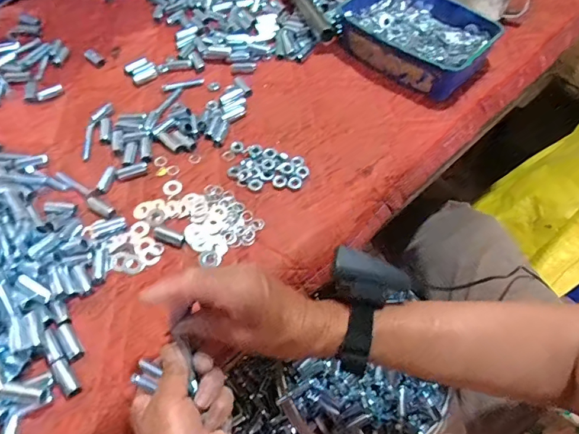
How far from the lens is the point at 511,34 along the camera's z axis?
2.284ft

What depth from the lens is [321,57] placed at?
2.195 ft

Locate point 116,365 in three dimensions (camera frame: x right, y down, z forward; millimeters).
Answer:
(-158, 135, 428)

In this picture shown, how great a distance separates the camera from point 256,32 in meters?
0.70

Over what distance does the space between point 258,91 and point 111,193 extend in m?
0.23

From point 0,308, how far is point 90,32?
458mm

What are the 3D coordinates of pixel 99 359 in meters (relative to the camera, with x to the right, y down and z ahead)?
(-0.174, 0.131, 0.430)

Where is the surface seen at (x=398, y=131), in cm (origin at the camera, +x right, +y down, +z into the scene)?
(14.4, -11.2, 59.4)

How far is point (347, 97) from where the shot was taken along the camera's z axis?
2.063 feet

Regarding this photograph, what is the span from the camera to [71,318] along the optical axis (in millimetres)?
451

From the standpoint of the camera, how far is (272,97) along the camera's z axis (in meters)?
0.62

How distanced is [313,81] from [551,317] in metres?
0.43

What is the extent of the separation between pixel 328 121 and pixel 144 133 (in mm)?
236

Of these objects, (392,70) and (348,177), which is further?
(392,70)

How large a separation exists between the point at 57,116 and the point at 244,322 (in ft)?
1.38

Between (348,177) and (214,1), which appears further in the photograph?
(214,1)

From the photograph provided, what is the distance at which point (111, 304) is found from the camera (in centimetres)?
46.3

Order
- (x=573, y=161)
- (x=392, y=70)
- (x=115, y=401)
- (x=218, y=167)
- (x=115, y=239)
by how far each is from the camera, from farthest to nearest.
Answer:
(x=573, y=161) > (x=392, y=70) > (x=218, y=167) > (x=115, y=239) > (x=115, y=401)

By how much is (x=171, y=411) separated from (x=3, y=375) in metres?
0.17

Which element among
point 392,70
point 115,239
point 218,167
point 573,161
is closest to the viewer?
point 115,239

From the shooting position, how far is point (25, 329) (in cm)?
42.4

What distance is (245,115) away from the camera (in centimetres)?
60.3

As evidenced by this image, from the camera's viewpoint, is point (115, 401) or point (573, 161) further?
point (573, 161)
